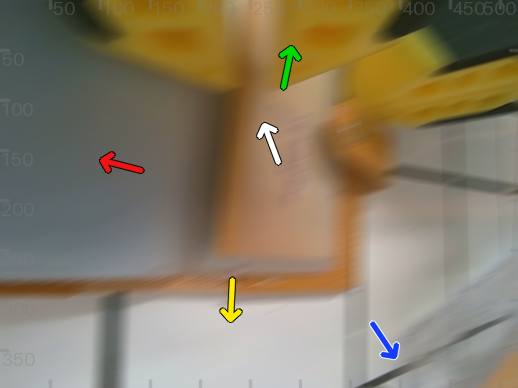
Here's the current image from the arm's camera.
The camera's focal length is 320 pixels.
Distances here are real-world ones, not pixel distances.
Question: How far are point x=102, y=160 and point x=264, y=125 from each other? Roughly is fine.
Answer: approx. 2 inches

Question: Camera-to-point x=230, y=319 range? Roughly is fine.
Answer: approx. 4 inches

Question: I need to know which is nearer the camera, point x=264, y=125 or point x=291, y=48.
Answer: point x=291, y=48

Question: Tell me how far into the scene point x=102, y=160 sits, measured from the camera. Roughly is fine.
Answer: approx. 3 inches

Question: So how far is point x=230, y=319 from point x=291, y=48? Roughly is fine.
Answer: approx. 3 inches

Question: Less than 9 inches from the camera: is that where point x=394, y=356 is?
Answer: yes

